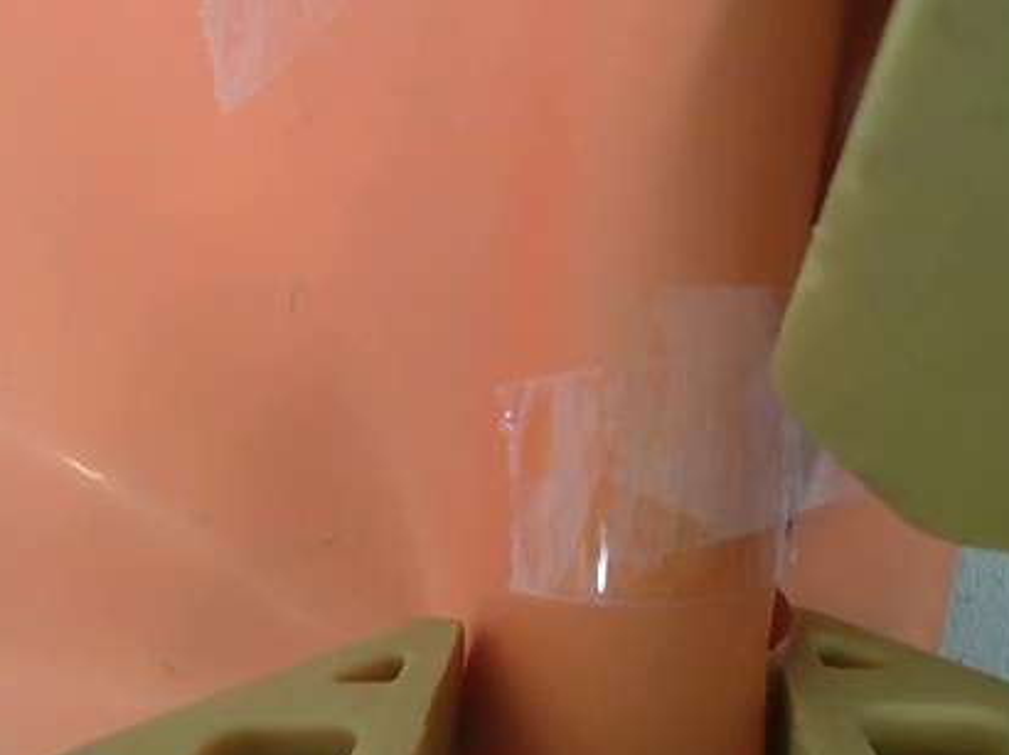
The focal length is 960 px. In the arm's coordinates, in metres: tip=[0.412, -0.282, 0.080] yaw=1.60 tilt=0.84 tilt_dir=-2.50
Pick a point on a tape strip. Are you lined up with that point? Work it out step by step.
Tape strip: at (646, 473)
Going straight down, the gripper lands at: (606, 655)
Offset right in the image: about 0.018 m
Offset up in the image: about 0.017 m
Image right, in the arm's axes = (cos(yaw), sin(yaw)) = (cos(1.60), sin(1.60)) = (-0.029, 1.000)
Image up, in the arm's axes = (-sin(yaw), cos(yaw)) = (-1.000, -0.029)
Move = offset right * image right + offset up * image up = 0.018 * (-0.029, 1.000) + 0.017 * (-1.000, -0.029) = (-0.018, 0.018) m
New position = tip + move = (0.412, -0.282) + (-0.018, 0.018) = (0.394, -0.264) m
Length of the move = sqrt((-0.018)^2 + 0.018^2) = 0.025 m
Lined up (within 0.02 m)? 0.025 >= 0.02, so no
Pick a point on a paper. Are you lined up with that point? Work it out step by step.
Paper: at (264, 338)
Going straight down, the gripper lands at: (606, 655)
Offset right in the image: about -0.040 m
Offset up in the image: about 0.034 m
Image right, in the arm's axes = (cos(yaw), sin(yaw)) = (cos(1.60), sin(1.60)) = (-0.029, 1.000)
Image up, in the arm's axes = (-sin(yaw), cos(yaw)) = (-1.000, -0.029)
Move = offset right * image right + offset up * image up = -0.040 * (-0.029, 1.000) + 0.034 * (-1.000, -0.029) = (-0.033, -0.041) m
New position = tip + move = (0.412, -0.282) + (-0.033, -0.041) = (0.379, -0.323) m
Length of the move = sqrt((-0.033)^2 + (-0.041)^2) = 0.053 m
Lined up (within 0.02 m)? 0.053 >= 0.02, so no
